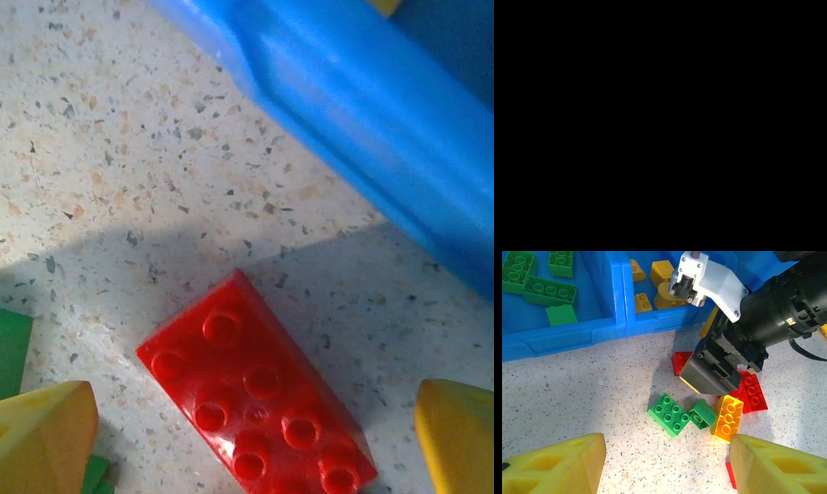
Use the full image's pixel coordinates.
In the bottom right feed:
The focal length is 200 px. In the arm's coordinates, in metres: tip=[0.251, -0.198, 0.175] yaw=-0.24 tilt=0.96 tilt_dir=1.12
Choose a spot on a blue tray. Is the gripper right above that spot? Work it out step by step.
Blue tray: pixel (578, 334)
Going straight down, the gripper lands at: (627, 458)
Error right in the picture ≈ -0.074 m
Error up in the picture ≈ 0.126 m
Picture right, in the arm's axes = (cos(yaw), sin(yaw)) = (cos(-0.24), sin(-0.24)) = (0.971, -0.238)
Picture up, in the arm's axes = (-sin(yaw), cos(yaw)) = (0.238, 0.971)
Move = error right × picture right + error up × picture up = -0.074 × (0.971, -0.238) + 0.126 × (0.238, 0.971) = (-0.042, 0.140) m
Target = tip + move = (0.251, -0.198) + (-0.042, 0.140) = (0.209, -0.058) m
Length of the move = √((-0.042)² + 0.140²) = 0.146 m
Lined up (within 0.02 m)? 0.146 ≥ 0.02, so no
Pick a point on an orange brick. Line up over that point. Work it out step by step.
Orange brick: pixel (728, 417)
Going straight down, the gripper lands at: (627, 458)
Error right in the picture ≈ 0.132 m
Error up in the picture ≈ 0.054 m
Picture right, in the arm's axes = (cos(yaw), sin(yaw)) = (cos(-0.24), sin(-0.24)) = (0.971, -0.238)
Picture up, in the arm's axes = (-sin(yaw), cos(yaw)) = (0.238, 0.971)
Move = error right × picture right + error up × picture up = 0.132 × (0.971, -0.238) + 0.054 × (0.238, 0.971) = (0.141, 0.021) m
Target = tip + move = (0.251, -0.198) + (0.141, 0.021) = (0.392, -0.177) m
Length of the move = √(0.141² + 0.021²) = 0.143 m
Lined up to begin with (within 0.02 m)? 0.143 ≥ 0.02, so no
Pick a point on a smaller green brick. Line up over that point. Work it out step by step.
Smaller green brick: pixel (703, 414)
Going straight down, the gripper lands at: (627, 458)
Error right in the picture ≈ 0.088 m
Error up in the picture ≈ 0.052 m
Picture right, in the arm's axes = (cos(yaw), sin(yaw)) = (cos(-0.24), sin(-0.24)) = (0.971, -0.238)
Picture up, in the arm's axes = (-sin(yaw), cos(yaw)) = (0.238, 0.971)
Move = error right × picture right + error up × picture up = 0.088 × (0.971, -0.238) + 0.052 × (0.238, 0.971) = (0.098, 0.030) m
Target = tip + move = (0.251, -0.198) + (0.098, 0.030) = (0.349, -0.168) m
Length of the move = √(0.098² + 0.030²) = 0.102 m
Lined up to begin with (within 0.02 m)? 0.102 ≥ 0.02, so no
